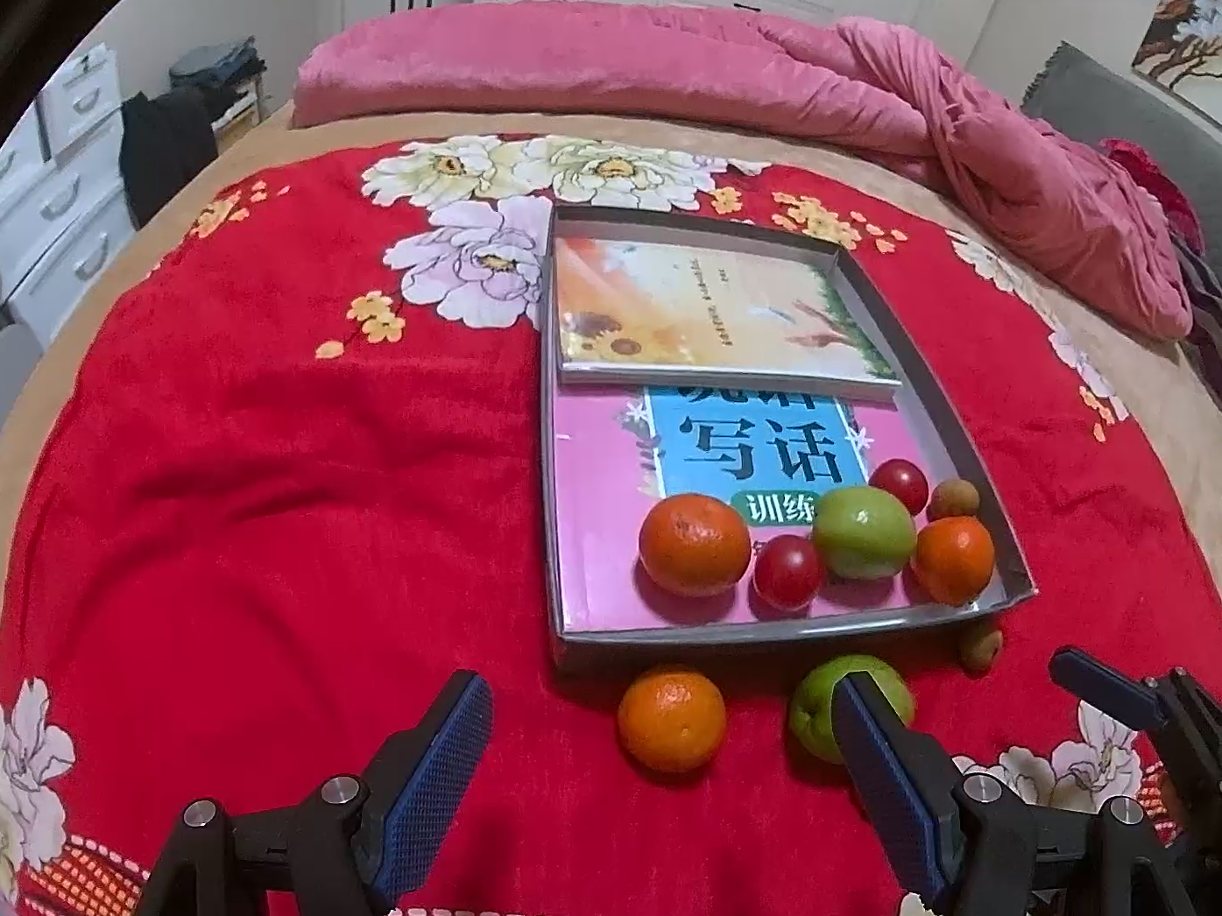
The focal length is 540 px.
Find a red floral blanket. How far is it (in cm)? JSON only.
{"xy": [281, 515], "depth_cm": 20.3}
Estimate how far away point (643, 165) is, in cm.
40.9
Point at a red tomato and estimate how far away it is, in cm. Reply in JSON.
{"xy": [787, 578], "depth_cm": 20.5}
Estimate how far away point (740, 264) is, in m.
0.345
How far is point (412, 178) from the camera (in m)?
0.332
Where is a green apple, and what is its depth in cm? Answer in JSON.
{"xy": [865, 534], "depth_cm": 21.1}
